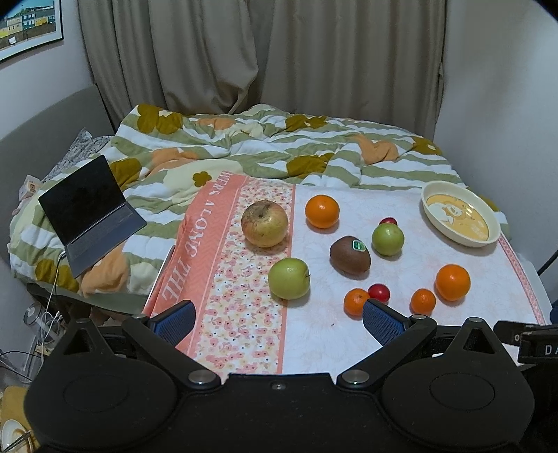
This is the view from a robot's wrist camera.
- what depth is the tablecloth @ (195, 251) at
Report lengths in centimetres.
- 41cm
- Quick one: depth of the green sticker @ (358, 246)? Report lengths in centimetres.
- 36cm
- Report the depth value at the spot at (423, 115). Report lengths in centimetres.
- 132cm
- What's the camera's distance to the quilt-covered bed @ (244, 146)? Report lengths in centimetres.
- 102cm
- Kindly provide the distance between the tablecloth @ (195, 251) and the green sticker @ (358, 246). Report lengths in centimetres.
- 25cm
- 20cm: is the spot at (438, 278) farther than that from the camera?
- Yes
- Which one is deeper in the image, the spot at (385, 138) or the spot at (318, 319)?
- The spot at (385, 138)
